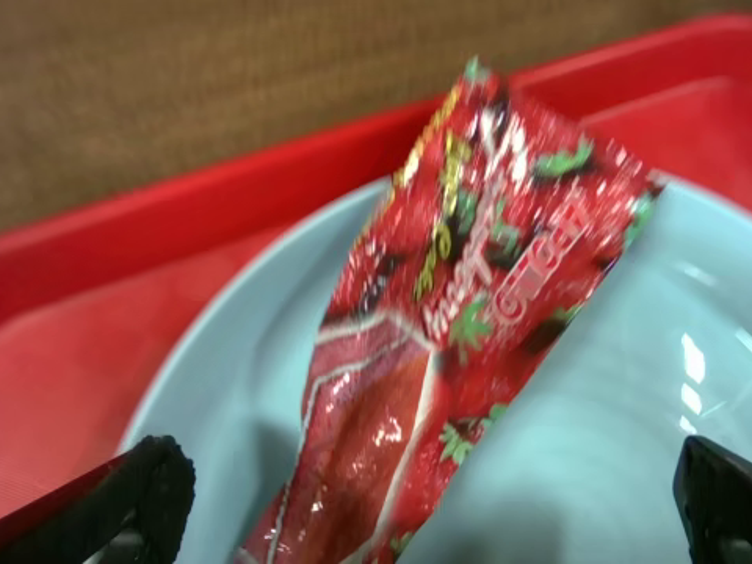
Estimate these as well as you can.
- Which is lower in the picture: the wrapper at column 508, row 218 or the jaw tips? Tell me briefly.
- The jaw tips are lower in the picture.
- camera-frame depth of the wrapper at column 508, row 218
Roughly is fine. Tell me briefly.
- Around 11 cm.
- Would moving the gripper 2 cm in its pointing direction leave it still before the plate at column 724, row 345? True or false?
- True
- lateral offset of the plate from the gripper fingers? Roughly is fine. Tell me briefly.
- For the plate: 8 cm right.
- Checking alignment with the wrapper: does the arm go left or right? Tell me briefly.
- Right!
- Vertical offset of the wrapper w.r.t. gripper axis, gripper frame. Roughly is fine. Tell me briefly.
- You need 4 cm up.
